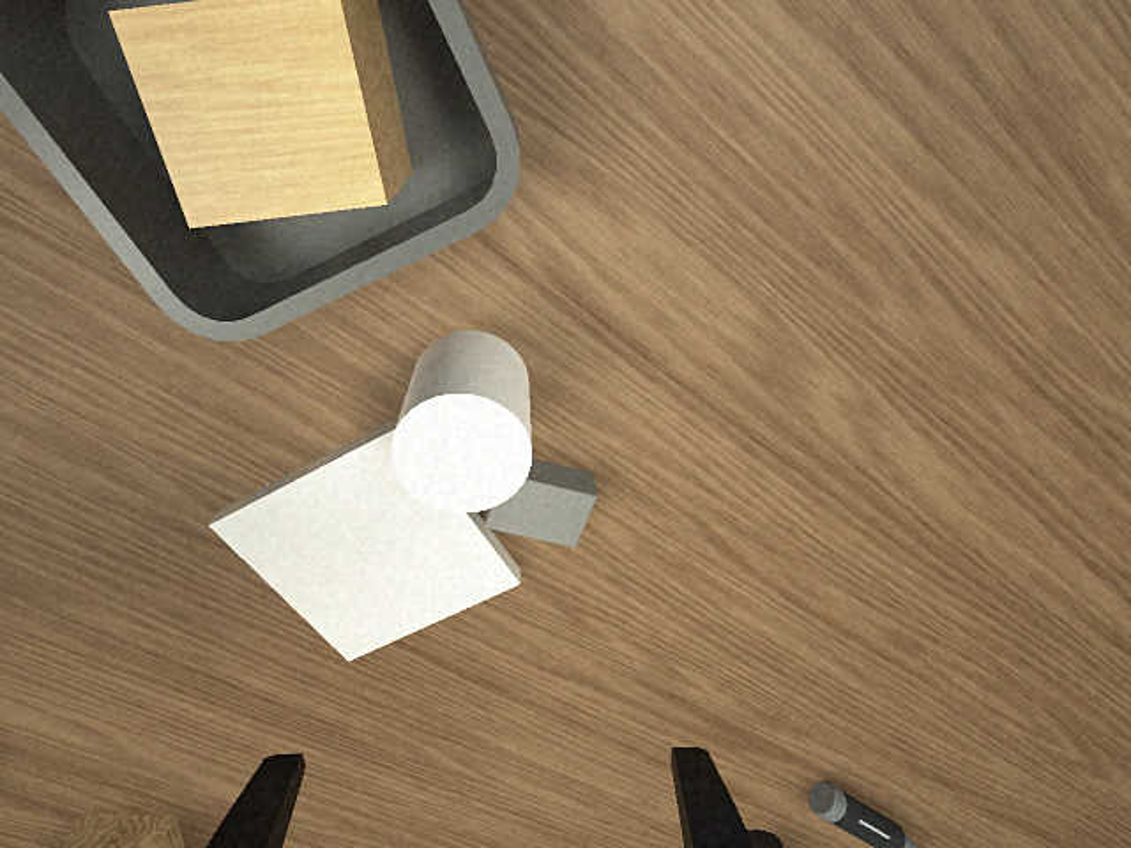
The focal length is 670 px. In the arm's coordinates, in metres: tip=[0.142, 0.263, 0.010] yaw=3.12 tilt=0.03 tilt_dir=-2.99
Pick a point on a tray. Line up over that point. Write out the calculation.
Tray: pixel (264, 260)
Where the gripper would land: (500, 471)
Error right in the picture ≈ -0.078 m
Error up in the picture ≈ 0.054 m
Picture right, in the arm's axes = (cos(yaw), sin(yaw)) = (cos(3.12), sin(3.12)) = (-1.000, 0.022)
Picture up, in the arm's axes = (-sin(yaw), cos(yaw)) = (-0.022, -1.000)
Move = error right · picture right + error up · picture up = -0.078 · (-1.000, 0.022) + 0.054 · (-0.022, -1.000) = (0.077, -0.056) m
Target = tip + move = (0.142, 0.263) + (0.077, -0.056) = (0.219, 0.207) m
Distance to move = √(0.077² + (-0.056)²) = 0.095 m
Already lined up (within 0.02 m)? 0.095 ≥ 0.02, so no
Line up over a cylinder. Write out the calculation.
Cylinder: pixel (465, 424)
Where the gripper would land: (500, 471)
Error right in the picture ≈ -0.010 m
Error up in the picture ≈ 0.018 m
Picture right, in the arm's axes = (cos(yaw), sin(yaw)) = (cos(3.12), sin(3.12)) = (-1.000, 0.022)
Picture up, in the arm's axes = (-sin(yaw), cos(yaw)) = (-0.022, -1.000)
Move = error right · picture right + error up · picture up = -0.010 · (-1.000, 0.022) + 0.018 · (-0.022, -1.000) = (0.010, -0.018) m
Target = tip + move = (0.142, 0.263) + (0.010, -0.018) = (0.152, 0.245) m
Distance to move = √(0.010² + (-0.018)²) = 0.021 m
Already lined up (within 0.02 m)? 0.021 ≥ 0.02, so no
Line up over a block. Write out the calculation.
Block: pixel (546, 504)
Where the gripper would land: (500, 471)
Error right in the picture ≈ 0.017 m
Error up in the picture ≈ -0.038 m
Picture right, in the arm's axes = (cos(yaw), sin(yaw)) = (cos(3.12), sin(3.12)) = (-1.000, 0.022)
Picture up, in the arm's axes = (-sin(yaw), cos(yaw)) = (-0.022, -1.000)
Move = error right · picture right + error up · picture up = 0.017 · (-1.000, 0.022) + (-0.038) · (-0.022, -1.000) = (-0.016, 0.038) m
Target = tip + move = (0.142, 0.263) + (-0.016, 0.038) = (0.126, 0.301) m
Distance to move = √((-0.016)² + 0.038²) = 0.041 m
Already lined up (within 0.02 m)? 0.041 ≥ 0.02, so no
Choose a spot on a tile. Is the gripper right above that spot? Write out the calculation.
Tile: pixel (364, 548)
Where the gripper would land: (500, 471)
Error right in the picture ≈ -0.059 m
Error up in the picture ≈ -0.063 m
Picture right, in the arm's axes = (cos(yaw), sin(yaw)) = (cos(3.12), sin(3.12)) = (-1.000, 0.022)
Picture up, in the arm's axes = (-sin(yaw), cos(yaw)) = (-0.022, -1.000)
Move = error right · picture right + error up · picture up = -0.059 · (-1.000, 0.022) + (-0.063) · (-0.022, -1.000) = (0.060, 0.062) m
Target = tip + move = (0.142, 0.263) + (0.060, 0.062) = (0.202, 0.325) m
Distance to move = √(0.060² + 0.062²) = 0.086 m
Lined up (within 0.02 m)? 0.086 ≥ 0.02, so no
